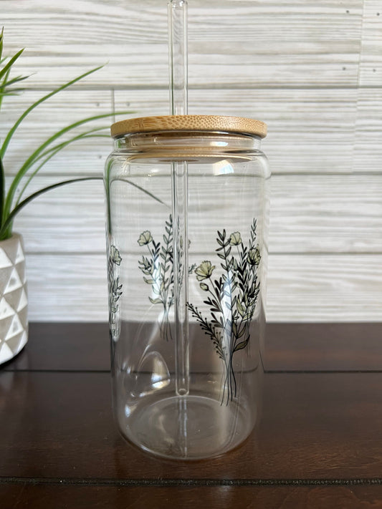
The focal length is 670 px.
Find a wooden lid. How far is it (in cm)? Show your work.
Location: (189, 124)
Endpoints: (112, 126), (265, 124)
Size in pixels = √((265 − 112)² + (126 − 124)²) = 153 px
True size ≈ 6.3 cm
Distance = focal length × true size ÷ size in pixels = 670 × 6.3 ÷ 153 = 27.6 cm
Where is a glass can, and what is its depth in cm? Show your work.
Location: (188, 281)
Endpoints: (185, 456), (188, 115)
Size in pixels = √((188 − 185)² + (456 − 115)²) = 341 px
True size ≈ 16.2 cm
Distance = focal length × true size ÷ size in pixels = 670 × 16.2 ÷ 341 = 31.8 cm
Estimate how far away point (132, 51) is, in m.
0.402
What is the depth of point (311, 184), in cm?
42.0
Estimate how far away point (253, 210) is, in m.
0.316
